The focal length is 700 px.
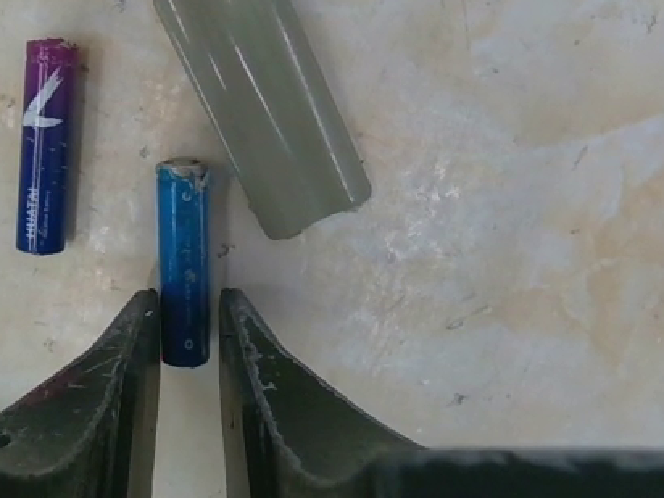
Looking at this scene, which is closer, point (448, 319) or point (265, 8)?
point (265, 8)

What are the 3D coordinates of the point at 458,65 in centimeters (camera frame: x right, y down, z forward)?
(2.5, -3.7, 14.5)

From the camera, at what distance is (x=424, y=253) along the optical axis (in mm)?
153

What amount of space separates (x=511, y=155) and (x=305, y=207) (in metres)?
0.043

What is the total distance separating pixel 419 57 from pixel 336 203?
3.4 cm

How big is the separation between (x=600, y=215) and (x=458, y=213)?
29 millimetres

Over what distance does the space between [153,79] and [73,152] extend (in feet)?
0.075

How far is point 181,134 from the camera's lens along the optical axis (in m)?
0.141

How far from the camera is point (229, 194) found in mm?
146

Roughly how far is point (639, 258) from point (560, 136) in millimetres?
31

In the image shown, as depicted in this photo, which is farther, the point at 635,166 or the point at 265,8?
the point at 635,166

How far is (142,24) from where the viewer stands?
0.445ft

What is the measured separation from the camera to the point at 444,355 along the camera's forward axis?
0.159 meters

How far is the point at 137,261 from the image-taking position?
0.480ft

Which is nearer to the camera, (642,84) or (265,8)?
(265,8)

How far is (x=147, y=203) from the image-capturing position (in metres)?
0.144

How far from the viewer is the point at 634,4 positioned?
146 millimetres

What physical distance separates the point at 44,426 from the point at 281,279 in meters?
0.079

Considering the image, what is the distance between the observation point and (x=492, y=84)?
0.480 feet

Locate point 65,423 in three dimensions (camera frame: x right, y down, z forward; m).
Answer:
(-0.031, 0.020, 0.078)

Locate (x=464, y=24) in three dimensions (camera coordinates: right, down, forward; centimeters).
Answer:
(2.6, -4.5, 14.3)
